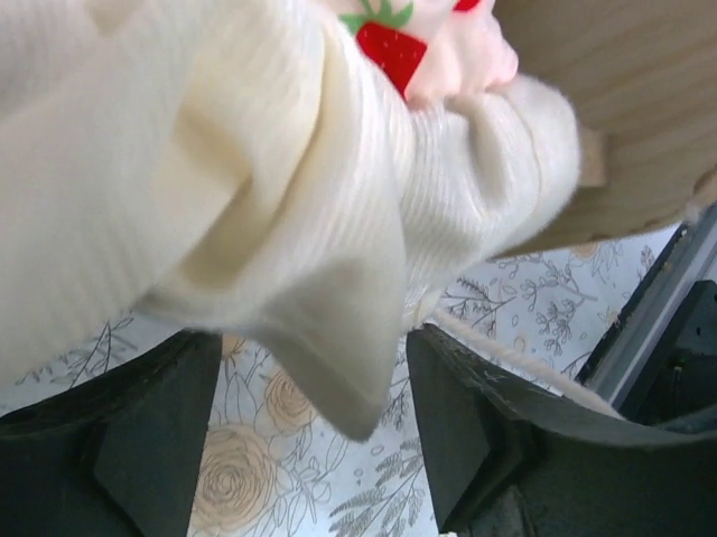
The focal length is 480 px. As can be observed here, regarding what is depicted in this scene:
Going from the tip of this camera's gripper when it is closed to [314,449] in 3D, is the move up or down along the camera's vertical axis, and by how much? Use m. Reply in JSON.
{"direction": "down", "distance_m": 0.055}

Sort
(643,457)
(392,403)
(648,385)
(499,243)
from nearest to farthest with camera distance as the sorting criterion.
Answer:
(643,457), (499,243), (392,403), (648,385)

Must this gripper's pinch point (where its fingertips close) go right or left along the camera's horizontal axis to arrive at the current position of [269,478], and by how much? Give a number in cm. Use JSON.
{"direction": "left", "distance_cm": 2.2}

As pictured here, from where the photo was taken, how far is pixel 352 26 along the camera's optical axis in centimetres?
7.2

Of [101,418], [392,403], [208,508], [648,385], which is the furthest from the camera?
[648,385]

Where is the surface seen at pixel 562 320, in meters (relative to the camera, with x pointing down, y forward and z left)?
(0.031, 0.298, -0.122)

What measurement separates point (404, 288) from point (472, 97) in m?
0.045

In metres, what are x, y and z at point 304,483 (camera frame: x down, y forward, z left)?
(0.089, 0.195, 0.023)

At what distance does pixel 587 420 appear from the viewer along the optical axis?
7.7 cm

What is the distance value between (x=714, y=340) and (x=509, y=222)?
371 millimetres

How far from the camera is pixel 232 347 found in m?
0.186

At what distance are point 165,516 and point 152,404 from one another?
0.026 metres

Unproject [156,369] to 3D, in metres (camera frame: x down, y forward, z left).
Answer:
(0.021, 0.096, 0.042)

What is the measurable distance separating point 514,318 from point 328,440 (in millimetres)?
130

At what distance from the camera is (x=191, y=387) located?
112mm

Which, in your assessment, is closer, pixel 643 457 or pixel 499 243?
pixel 643 457

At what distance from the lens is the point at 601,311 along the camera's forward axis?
320mm

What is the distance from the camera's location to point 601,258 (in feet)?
1.072

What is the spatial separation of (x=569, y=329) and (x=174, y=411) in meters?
0.261

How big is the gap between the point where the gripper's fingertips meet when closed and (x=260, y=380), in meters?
0.055

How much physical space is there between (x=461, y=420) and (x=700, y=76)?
8.4cm

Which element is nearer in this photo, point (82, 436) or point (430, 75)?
point (82, 436)

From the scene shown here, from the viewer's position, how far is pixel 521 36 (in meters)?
0.129

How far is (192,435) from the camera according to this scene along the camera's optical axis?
0.114 meters

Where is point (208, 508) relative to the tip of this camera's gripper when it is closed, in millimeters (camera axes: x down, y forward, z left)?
(69, 25, 42)

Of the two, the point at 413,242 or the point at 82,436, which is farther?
the point at 413,242

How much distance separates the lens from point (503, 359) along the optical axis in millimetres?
266
